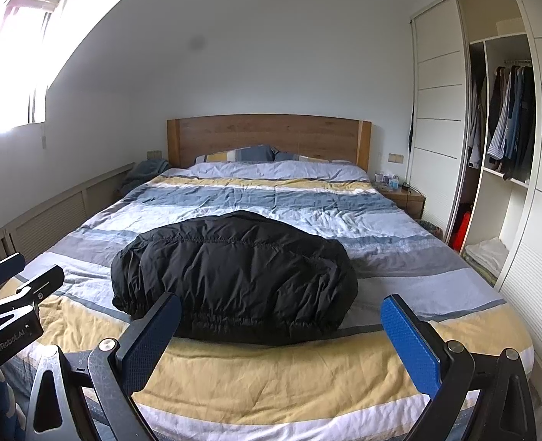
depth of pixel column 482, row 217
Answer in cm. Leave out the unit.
121.9
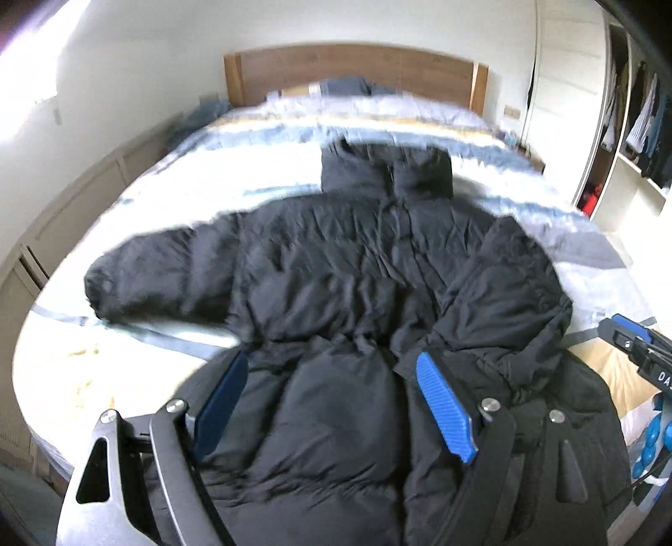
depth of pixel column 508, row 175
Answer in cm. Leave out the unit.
71.0
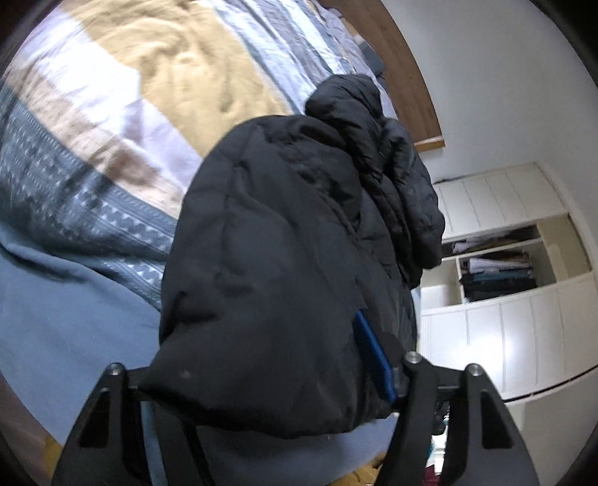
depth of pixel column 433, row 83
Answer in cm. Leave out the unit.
127.4
